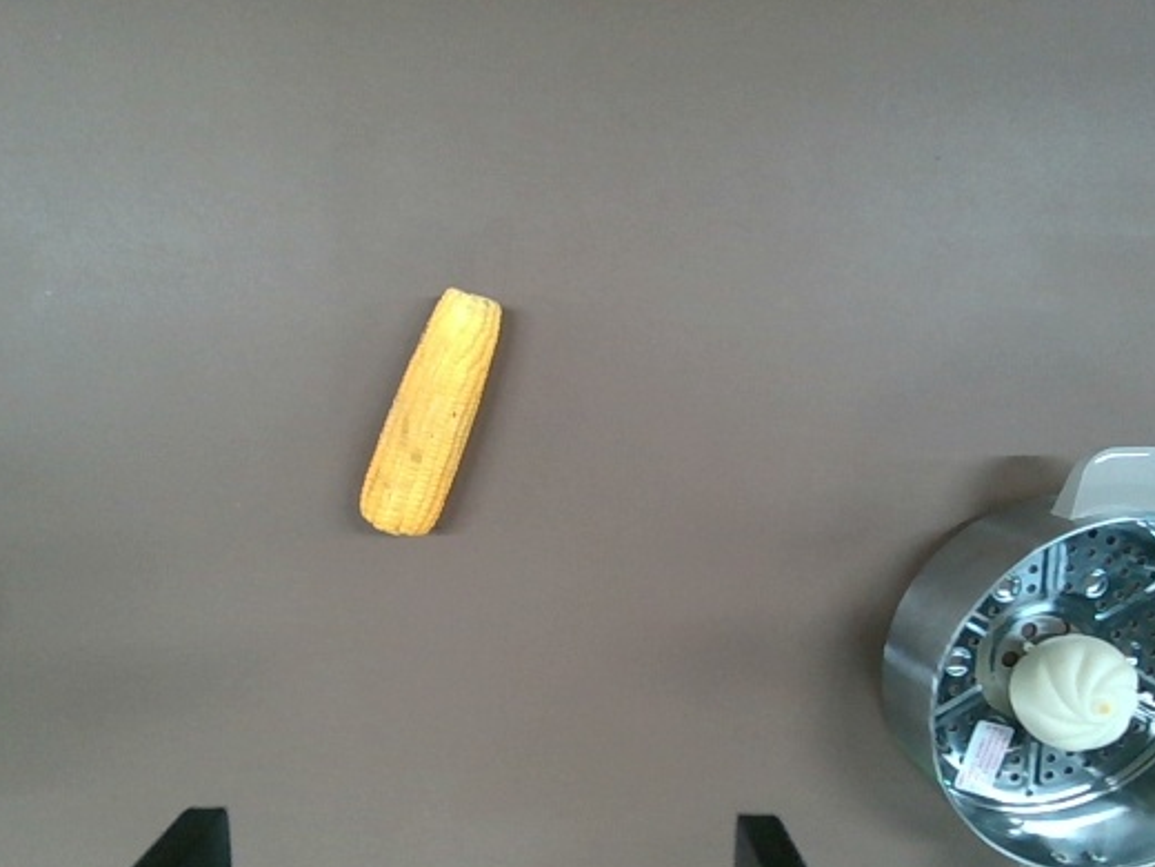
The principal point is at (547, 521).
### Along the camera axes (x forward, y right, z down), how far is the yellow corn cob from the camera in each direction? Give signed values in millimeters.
(513, -64, -78)

